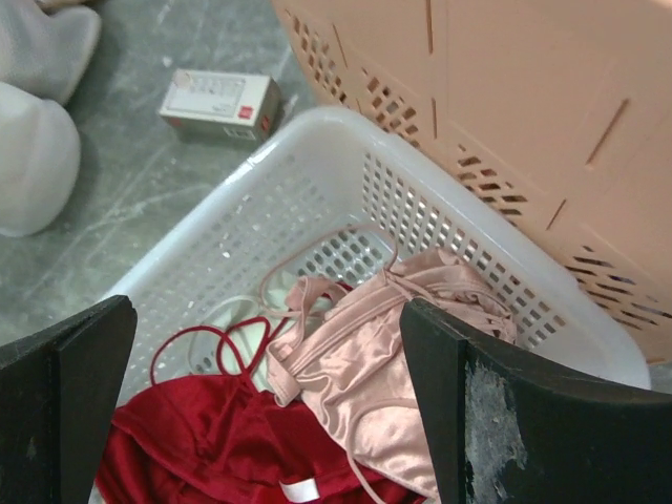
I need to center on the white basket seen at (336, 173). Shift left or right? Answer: The white basket seen at (336, 173)? right.
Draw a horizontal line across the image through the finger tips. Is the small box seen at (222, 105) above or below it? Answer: In the image, the small box seen at (222, 105) is above the finger tips.
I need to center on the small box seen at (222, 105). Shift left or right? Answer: The small box seen at (222, 105)? left.
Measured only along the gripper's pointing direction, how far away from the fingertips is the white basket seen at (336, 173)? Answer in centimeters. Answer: Something like 19.3 cm.
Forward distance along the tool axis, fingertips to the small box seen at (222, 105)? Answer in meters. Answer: Something like 0.308 m.
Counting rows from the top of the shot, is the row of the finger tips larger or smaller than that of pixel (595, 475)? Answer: The row number is smaller for the finger tips.
